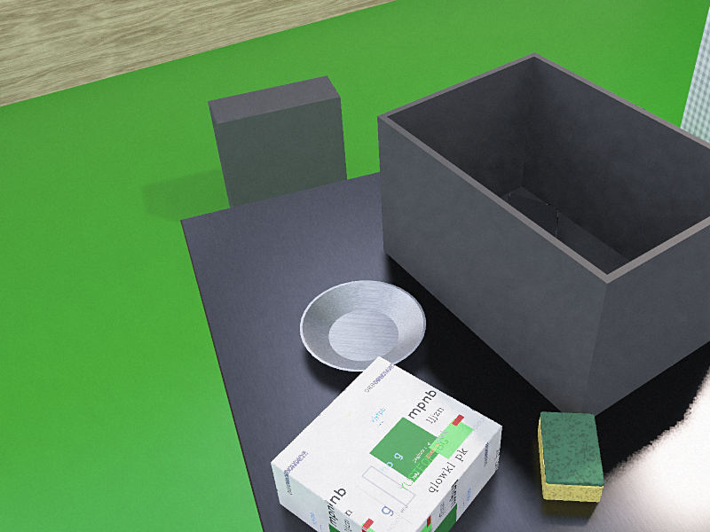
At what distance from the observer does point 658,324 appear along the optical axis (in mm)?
868

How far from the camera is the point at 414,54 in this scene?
3571 mm

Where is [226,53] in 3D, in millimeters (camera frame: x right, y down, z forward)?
(-588, -975, 3688)

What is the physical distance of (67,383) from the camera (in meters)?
2.25

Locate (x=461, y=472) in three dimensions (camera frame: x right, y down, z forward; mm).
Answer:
(103, 199, 775)

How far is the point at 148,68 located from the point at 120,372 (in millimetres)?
1824

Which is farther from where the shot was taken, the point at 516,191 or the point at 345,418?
the point at 516,191

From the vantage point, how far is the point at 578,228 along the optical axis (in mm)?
1148

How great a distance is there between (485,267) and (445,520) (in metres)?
0.29

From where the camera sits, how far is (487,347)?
0.99 meters

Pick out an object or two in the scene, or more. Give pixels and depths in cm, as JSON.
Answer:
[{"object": "box", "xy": [388, 457], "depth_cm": 79.2}]

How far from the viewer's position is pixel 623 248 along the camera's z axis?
1.09 metres

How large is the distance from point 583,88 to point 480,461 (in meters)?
0.51

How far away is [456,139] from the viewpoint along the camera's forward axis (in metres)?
1.09

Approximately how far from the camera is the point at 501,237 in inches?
34.26

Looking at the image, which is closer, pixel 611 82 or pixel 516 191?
pixel 516 191

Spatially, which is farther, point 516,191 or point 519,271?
point 516,191

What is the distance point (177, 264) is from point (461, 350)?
1.76 meters
